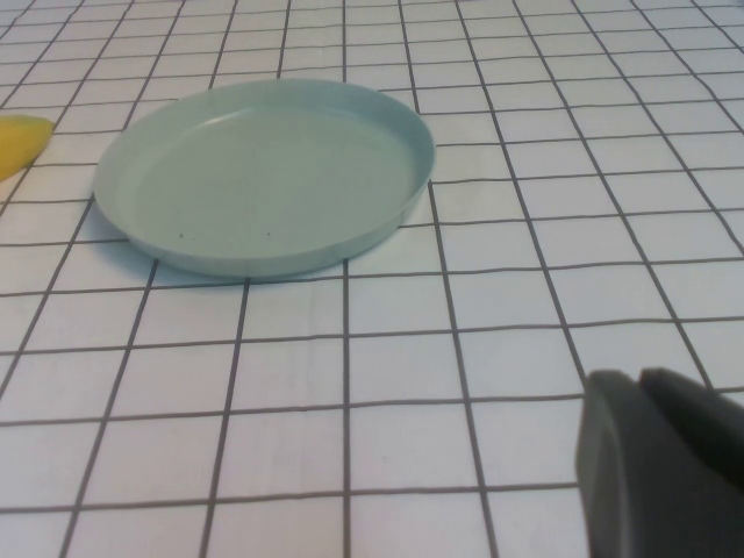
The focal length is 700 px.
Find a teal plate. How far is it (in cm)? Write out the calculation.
Pixel: (280, 177)
Edges: (94, 179), (427, 179)
Size in pixels = 427 - 94 = 333 px
Physical size: about 18.8 cm
Distance from the camera = focal length * physical size / size in pixels = 700 * 18.8 / 333 = 39.5 cm
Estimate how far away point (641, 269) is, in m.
0.36
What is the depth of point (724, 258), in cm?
36.3
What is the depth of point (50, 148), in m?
0.46
